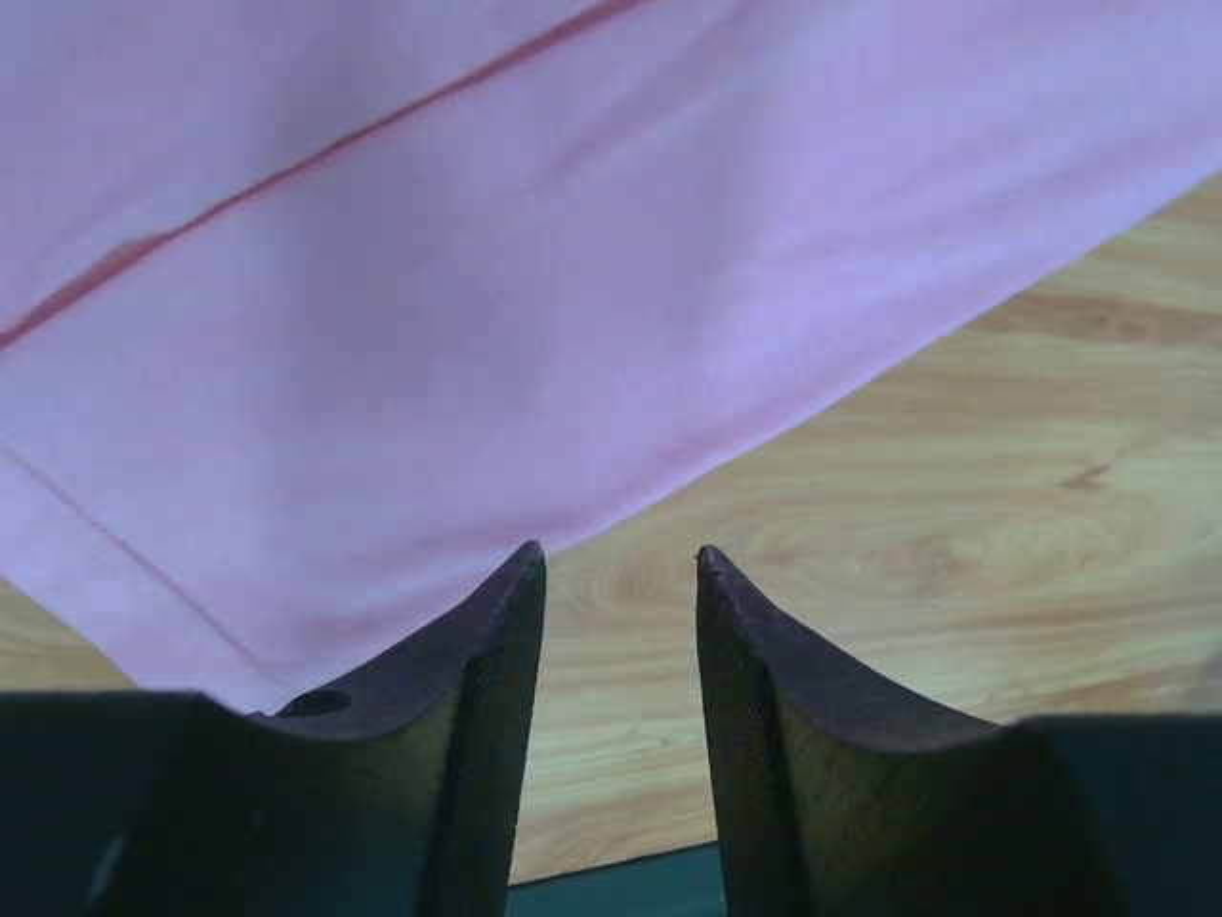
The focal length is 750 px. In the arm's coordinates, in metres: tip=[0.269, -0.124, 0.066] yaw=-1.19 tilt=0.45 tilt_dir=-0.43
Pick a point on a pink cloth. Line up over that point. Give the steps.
Pink cloth: pixel (634, 234)
Where the gripper would land: (545, 428)
Error right in the picture ≈ 0.024 m
Error up in the picture ≈ 0.050 m
Picture right, in the arm's axes = (cos(yaw), sin(yaw)) = (cos(-1.19), sin(-1.19)) = (0.372, -0.928)
Picture up, in the arm's axes = (-sin(yaw), cos(yaw)) = (0.928, 0.372)
Move = error right · picture right + error up · picture up = 0.024 · (0.372, -0.928) + 0.050 · (0.928, 0.372) = (0.055, -0.004) m
New position = tip + move = (0.269, -0.124) + (0.055, -0.004) = (0.324, -0.128) m
Length of the move = √(0.055² + (-0.004)²) = 0.055 m
Lined up before the move (within 0.02 m)? 0.055 ≥ 0.02, so no
